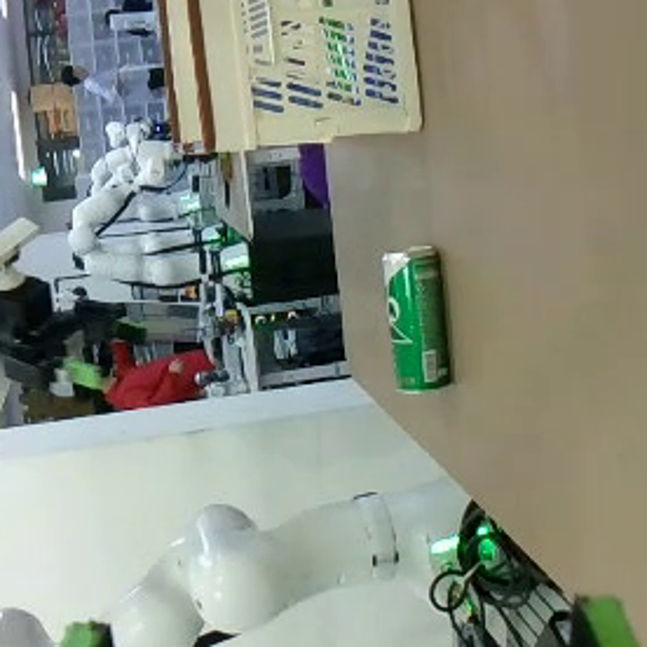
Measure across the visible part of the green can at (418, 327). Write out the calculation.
Actual span: about 12.7 cm
Edge pixels: (410, 249), (425, 389)
Span in the image = sqrt((425 - 410)^2 + (389 - 249)^2) = 141 px
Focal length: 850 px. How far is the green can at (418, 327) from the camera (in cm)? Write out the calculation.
Distance from the camera = focal length * actual span / span in the image = 850 * 12.7 / 141 = 76.6 cm
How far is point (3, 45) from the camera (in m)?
5.430
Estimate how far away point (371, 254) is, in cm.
96.2
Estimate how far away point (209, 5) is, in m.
0.673
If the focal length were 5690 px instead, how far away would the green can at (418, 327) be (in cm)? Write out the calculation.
Distance from the camera = focal length * actual span / span in the image = 5690 * 12.7 / 141 = 512.5 cm
